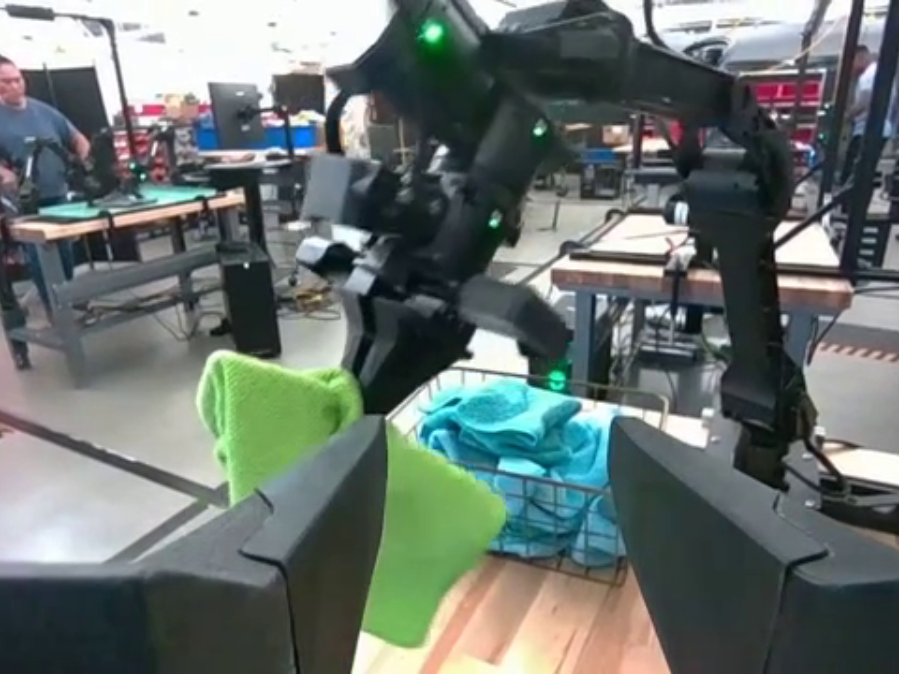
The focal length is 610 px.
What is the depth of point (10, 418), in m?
2.931
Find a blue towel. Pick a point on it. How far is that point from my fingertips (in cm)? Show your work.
Where the fingertips would meet: at (505, 448), depth ≈ 11.0 cm
Blue towel: at (506, 427), depth ≈ 58.9 cm
Forward = object depth - fingertip depth = 58.9 - 11.0 = 47.9 cm
Right of the fingertips ≈ 4.5 cm
Down from the fingertips ≈ 6.4 cm
Straight-line distance = sqrt(forward^2 + right^2 + down^2) = sqrt(47.9^2 + 4.5^2 + 6.4^2) = 48.5 cm
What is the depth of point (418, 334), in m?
0.323
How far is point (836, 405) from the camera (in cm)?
274.2
